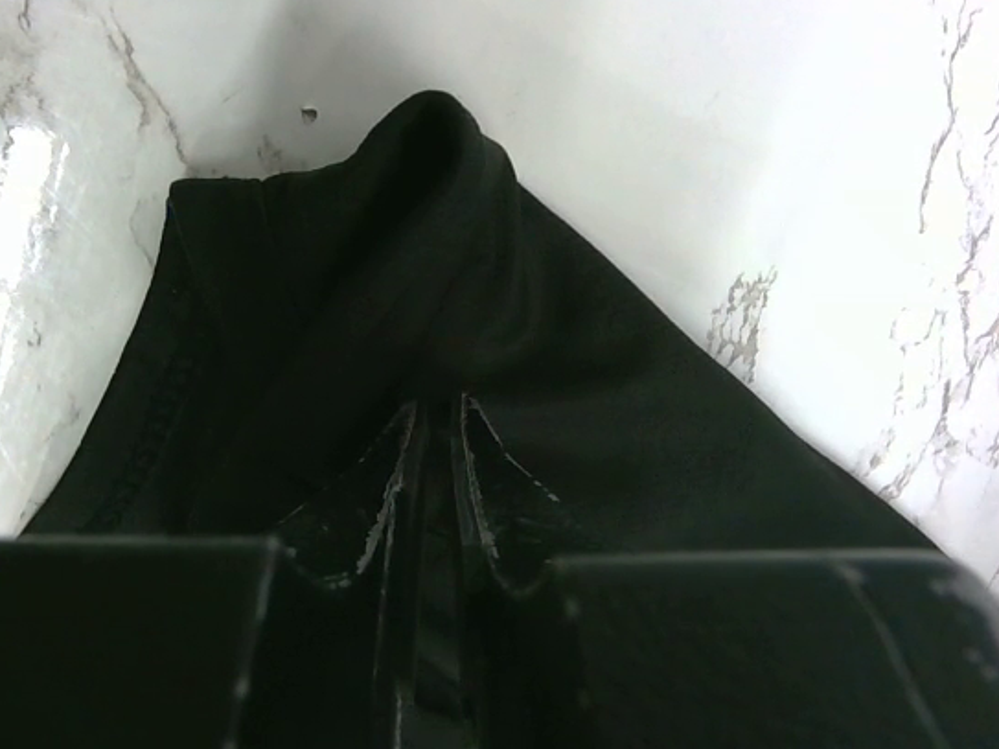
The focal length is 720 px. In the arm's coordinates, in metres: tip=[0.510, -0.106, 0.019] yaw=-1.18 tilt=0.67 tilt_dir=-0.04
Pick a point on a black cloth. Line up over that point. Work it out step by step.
Black cloth: at (332, 295)
Going straight down, the gripper lands at: (434, 414)
Gap right in the picture ~ -0.020 m
Gap up in the picture ~ 0.028 m
Picture right, in the arm's axes = (cos(yaw), sin(yaw)) = (cos(-1.18), sin(-1.18)) = (0.381, -0.925)
Picture up, in the arm's axes = (-sin(yaw), cos(yaw)) = (0.925, 0.381)
Move = gap right * picture right + gap up * picture up = -0.020 * (0.381, -0.925) + 0.028 * (0.925, 0.381) = (0.018, 0.029) m
New position = tip + move = (0.510, -0.106) + (0.018, 0.029) = (0.528, -0.077) m
Length of the move = sqrt(0.018**2 + 0.029**2) = 0.034 m
Lined up already (within 0.02 m)? 0.034 >= 0.02, so no
